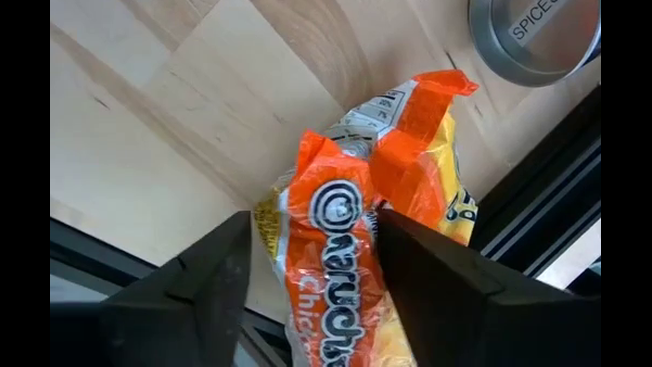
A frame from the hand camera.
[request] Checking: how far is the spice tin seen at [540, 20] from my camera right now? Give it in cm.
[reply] 12.3
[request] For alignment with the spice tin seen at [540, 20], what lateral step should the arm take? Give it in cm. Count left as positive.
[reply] -7.8
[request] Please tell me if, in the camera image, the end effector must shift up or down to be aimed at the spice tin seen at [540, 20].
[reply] up
